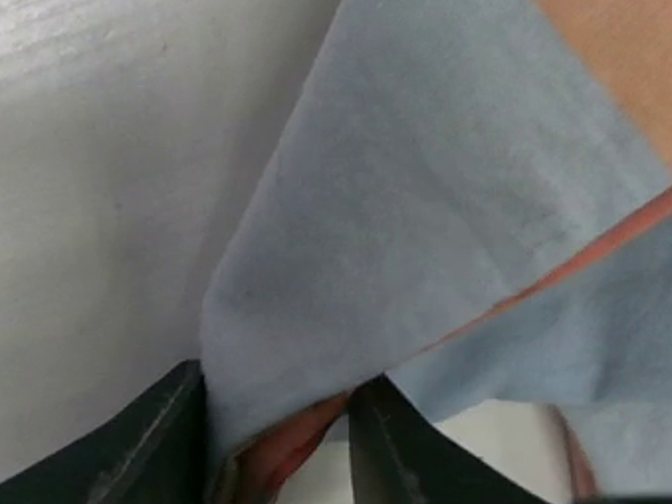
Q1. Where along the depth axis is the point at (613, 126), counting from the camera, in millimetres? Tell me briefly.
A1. Approximately 115 mm.

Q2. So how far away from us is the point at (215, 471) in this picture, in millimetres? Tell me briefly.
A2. Its depth is about 139 mm.

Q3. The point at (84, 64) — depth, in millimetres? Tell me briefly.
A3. Estimated at 133 mm.

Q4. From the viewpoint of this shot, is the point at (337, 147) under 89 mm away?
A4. No.

